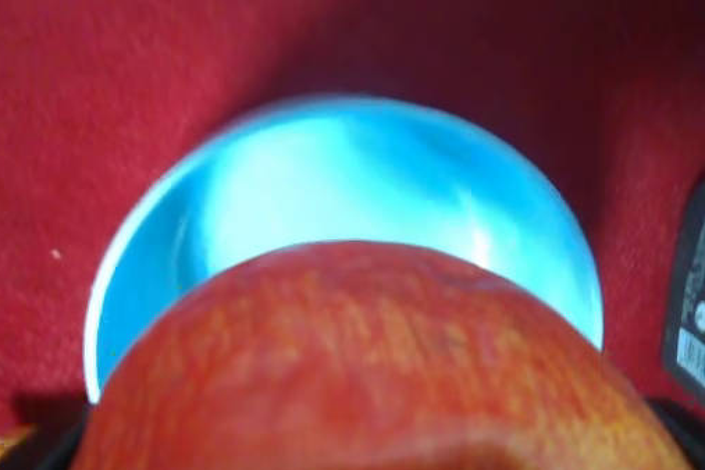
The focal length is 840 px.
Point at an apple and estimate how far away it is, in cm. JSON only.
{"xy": [355, 449], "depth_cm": 7.6}
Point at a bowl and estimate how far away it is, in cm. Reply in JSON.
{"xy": [335, 167], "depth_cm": 21.9}
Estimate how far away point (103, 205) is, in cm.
22.4
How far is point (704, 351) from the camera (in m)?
0.233
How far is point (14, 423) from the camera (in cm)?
24.0
